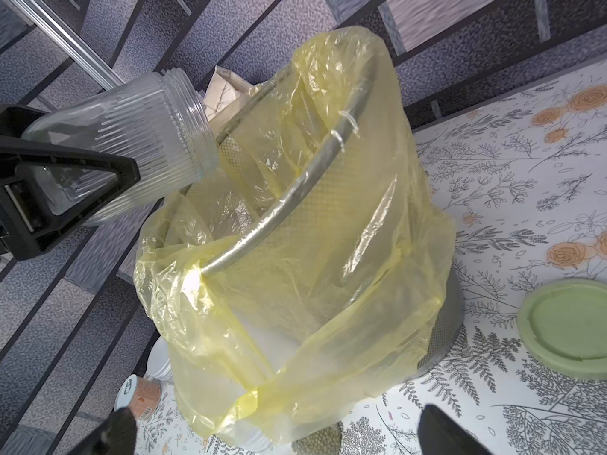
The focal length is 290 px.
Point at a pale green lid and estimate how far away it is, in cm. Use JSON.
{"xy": [587, 335], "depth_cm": 23.9}
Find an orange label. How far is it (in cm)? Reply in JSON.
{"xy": [141, 392], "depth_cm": 60.6}
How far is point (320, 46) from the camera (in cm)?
25.2
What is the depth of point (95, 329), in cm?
71.8
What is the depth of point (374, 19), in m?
0.47
